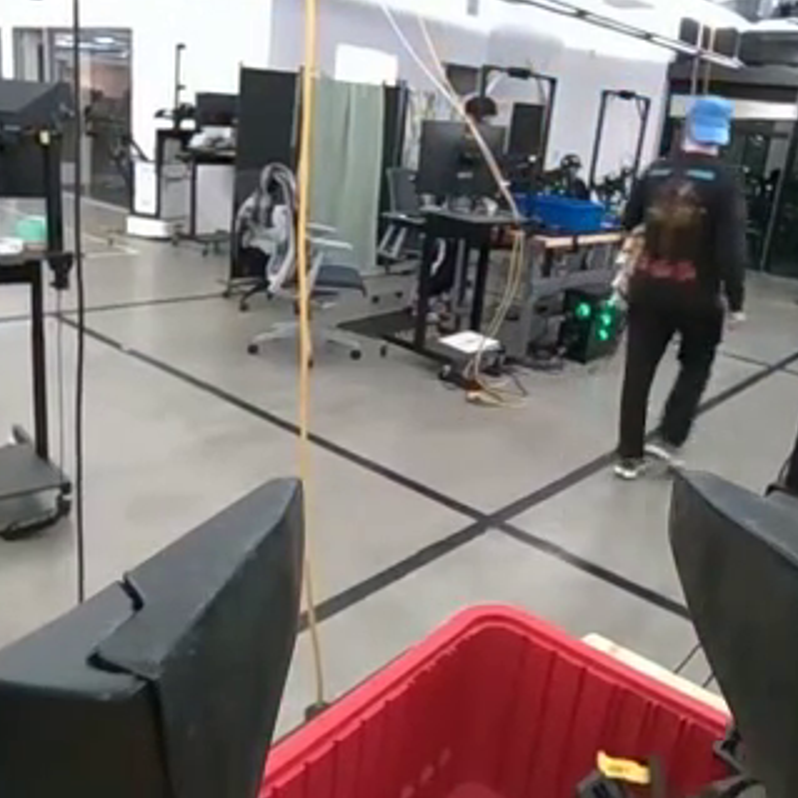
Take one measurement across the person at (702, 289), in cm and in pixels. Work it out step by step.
True size ≈ 45.0 cm
Endpoints: (627, 287), (744, 291)
Size in the image = √((744 - 627)² + (291 - 287)²) = 117 px
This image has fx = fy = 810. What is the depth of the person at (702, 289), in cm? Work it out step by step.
Depth = focal length · true size / size in the image = 810 · 45.0 / 117 = 311.5 cm
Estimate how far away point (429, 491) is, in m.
3.22
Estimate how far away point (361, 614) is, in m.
2.43
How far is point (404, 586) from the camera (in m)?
2.60
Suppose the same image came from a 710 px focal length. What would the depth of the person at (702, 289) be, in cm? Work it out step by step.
Depth = focal length · true size / size in the image = 710 · 45.0 / 117 = 273.1 cm
